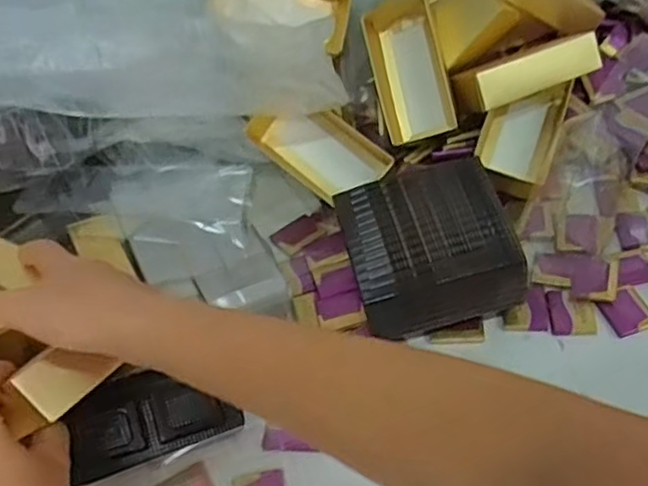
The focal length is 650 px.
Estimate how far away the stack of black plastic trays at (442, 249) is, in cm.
45.7
